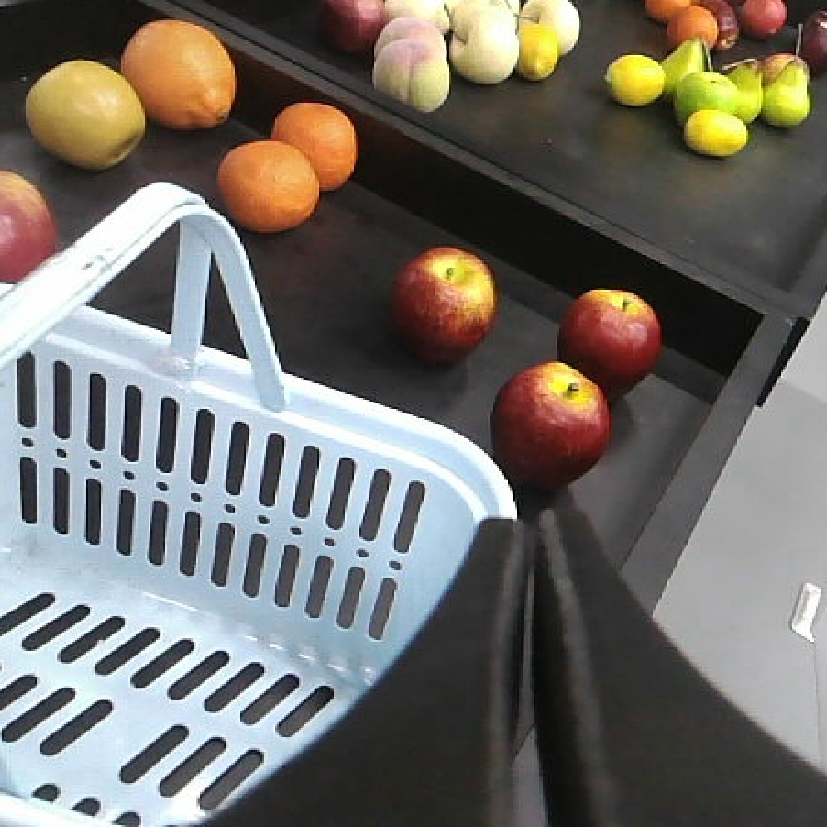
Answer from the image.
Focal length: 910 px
Question: is the lemon closer to the camera than the basket seen at (213, 538) or farther? one word please
Answer: farther

Question: In the picture, would the basket seen at (213, 538) be moved right or left to get to the lemon?
Answer: right

Question: In the picture, does the path from the basket seen at (213, 538) to the lemon go down or up?
Answer: up

Question: Is the lemon too wide for the fingers, given they open to 40 mm?
Answer: yep

